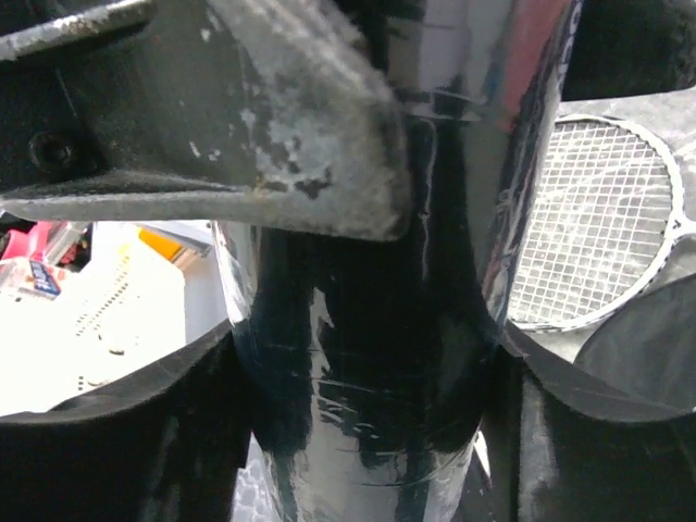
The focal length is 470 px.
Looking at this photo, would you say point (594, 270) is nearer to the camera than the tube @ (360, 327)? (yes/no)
No.
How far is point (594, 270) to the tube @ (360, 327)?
Approximately 342 millimeters.
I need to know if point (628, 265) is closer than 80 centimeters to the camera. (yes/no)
Yes.
